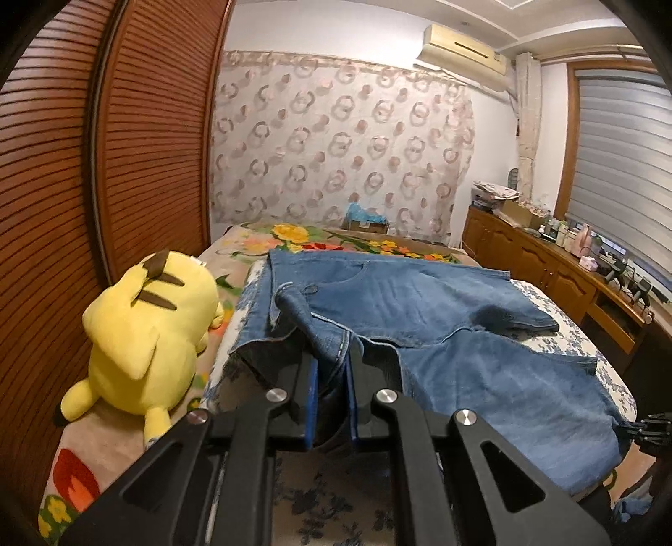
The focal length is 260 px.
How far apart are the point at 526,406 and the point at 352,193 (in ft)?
6.770

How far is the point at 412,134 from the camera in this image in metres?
1.835

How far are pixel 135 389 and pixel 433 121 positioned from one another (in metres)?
2.413

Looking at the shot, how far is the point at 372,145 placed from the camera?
1.892 metres

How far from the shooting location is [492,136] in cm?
182.6

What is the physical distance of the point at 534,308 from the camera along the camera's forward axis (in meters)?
0.378

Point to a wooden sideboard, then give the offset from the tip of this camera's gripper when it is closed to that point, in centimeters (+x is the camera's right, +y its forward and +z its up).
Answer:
[545, 261], offset (136.0, 111.7, 15.7)

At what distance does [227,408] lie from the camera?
196 millimetres

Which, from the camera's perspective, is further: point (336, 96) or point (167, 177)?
point (336, 96)

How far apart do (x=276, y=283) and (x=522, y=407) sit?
360 mm

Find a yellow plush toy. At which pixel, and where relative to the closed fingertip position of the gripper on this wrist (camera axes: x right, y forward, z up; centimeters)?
[151, 331], offset (-31.7, 23.1, -5.4)

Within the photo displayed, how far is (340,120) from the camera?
5.832ft

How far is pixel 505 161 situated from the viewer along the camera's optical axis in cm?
193.9

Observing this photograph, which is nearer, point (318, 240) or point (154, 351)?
point (154, 351)

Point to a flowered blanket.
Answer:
[100, 441]

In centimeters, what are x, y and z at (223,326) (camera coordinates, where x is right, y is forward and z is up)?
(-28.4, 61.2, -11.9)

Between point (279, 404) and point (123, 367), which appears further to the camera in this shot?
point (123, 367)

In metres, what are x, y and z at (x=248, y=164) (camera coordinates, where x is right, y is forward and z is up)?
(-0.704, 1.881, 0.944)

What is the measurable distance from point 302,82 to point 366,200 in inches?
45.42

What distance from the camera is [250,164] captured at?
6.176ft
